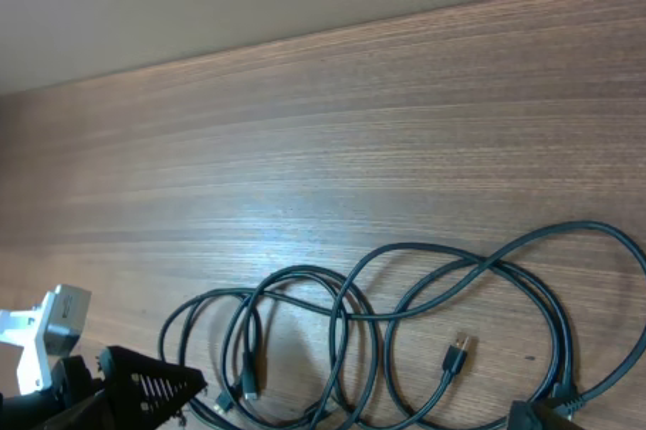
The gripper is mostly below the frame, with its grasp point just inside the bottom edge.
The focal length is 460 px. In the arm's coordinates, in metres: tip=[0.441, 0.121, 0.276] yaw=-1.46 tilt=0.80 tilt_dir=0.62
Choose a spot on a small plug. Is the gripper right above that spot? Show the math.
Small plug: pixel (455, 359)
Spot straight below the gripper: (491, 386)
Gap right in the picture ≈ -0.023 m
Gap up in the picture ≈ 0.020 m
Picture right, in the arm's axes = (cos(yaw), sin(yaw)) = (cos(-1.46), sin(-1.46)) = (0.111, -0.994)
Picture up, in the arm's axes = (-sin(yaw), cos(yaw)) = (0.994, 0.111)
Move = gap right × picture right + gap up × picture up = -0.023 × (0.111, -0.994) + 0.020 × (0.994, 0.111) = (0.017, 0.025) m
Goal = tip + move = (0.441, 0.121) + (0.017, 0.025) = (0.458, 0.146) m
Length of the move = √(0.017² + 0.025²) = 0.030 m
Lined up (within 0.02 m)? 0.030 ≥ 0.02, so no
